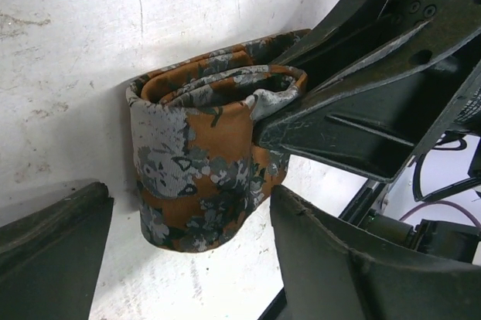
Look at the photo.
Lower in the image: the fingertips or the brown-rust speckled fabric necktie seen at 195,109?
The fingertips.

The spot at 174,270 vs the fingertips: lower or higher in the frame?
Lower.

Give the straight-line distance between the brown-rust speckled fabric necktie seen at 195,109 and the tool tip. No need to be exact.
4 cm.

